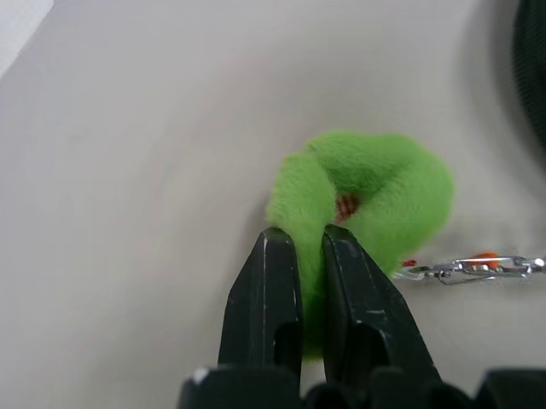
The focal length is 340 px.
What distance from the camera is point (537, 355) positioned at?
8.9cm

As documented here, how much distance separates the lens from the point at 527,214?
98 mm

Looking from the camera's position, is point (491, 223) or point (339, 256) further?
point (491, 223)

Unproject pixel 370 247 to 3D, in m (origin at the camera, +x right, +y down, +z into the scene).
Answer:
(0.028, 0.012, 0.094)

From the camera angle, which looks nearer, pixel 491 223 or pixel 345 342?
pixel 345 342

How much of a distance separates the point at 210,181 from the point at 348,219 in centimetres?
7.1

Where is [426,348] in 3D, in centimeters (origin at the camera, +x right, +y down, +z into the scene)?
(2.8, 2.6, 6.1)

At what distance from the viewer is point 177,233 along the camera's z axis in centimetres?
14.7

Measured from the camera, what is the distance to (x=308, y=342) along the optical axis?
0.256 ft

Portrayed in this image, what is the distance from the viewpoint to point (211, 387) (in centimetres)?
4.6

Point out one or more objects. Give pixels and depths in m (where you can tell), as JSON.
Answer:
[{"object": "green ring charm", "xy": [367, 192]}, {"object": "shiny metal clasp", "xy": [468, 267], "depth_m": 0.099}]

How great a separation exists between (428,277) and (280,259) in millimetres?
55

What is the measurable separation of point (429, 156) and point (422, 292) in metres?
0.042

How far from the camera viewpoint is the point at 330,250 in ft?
0.261

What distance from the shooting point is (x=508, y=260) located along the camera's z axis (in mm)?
96

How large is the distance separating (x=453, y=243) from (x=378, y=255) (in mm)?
27

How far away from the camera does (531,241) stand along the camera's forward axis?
0.096 m
